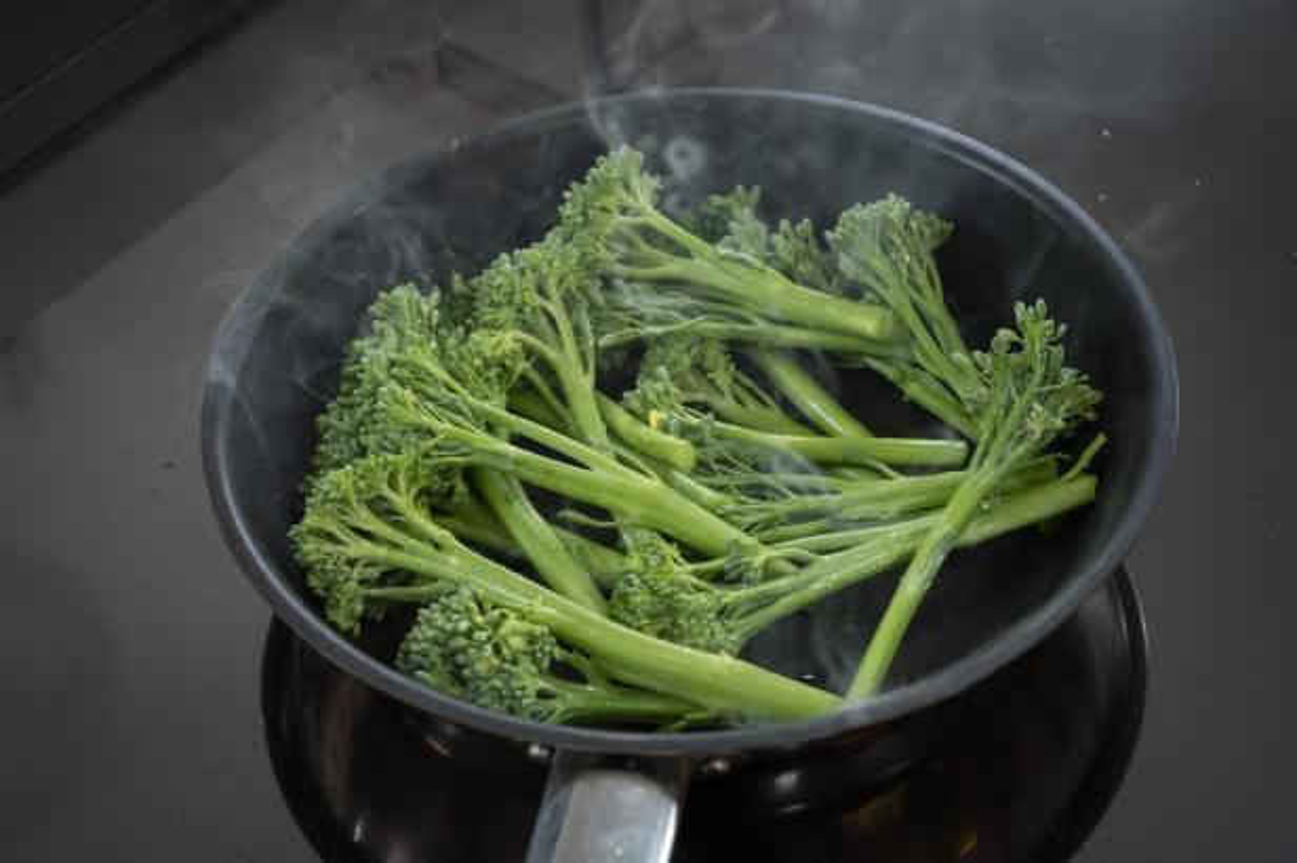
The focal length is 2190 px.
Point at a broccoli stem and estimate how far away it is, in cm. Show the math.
Location: (611, 640)
Edge pixels: (354, 552), (822, 712)
Apparent size = √((822 − 354)² + (712 − 552)²) = 495 px
Actual size ≈ 11.9 cm
Distance from the camera = focal length × actual size ÷ apparent size = 2190 × 11.9 ÷ 495 = 52.6 cm
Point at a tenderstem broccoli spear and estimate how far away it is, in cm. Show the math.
Location: (426, 563)
Edge pixels: (308, 508), (822, 710)
Apparent size = √((822 − 308)² + (710 − 508)²) = 552 px
Actual size ≈ 13.9 cm
Distance from the camera = focal length × actual size ÷ apparent size = 2190 × 13.9 ÷ 552 = 55.1 cm
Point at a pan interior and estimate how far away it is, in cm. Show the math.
Location: (700, 163)
Edge pixels: (262, 281), (1154, 365)
Apparent size = √((1154 − 262)² + (365 − 281)²) = 896 px
Actual size ≈ 24.9 cm
Distance from the camera = focal length × actual size ÷ apparent size = 2190 × 24.9 ÷ 896 = 60.9 cm
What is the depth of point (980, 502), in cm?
56.6
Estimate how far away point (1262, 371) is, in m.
0.626
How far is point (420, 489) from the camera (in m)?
0.569
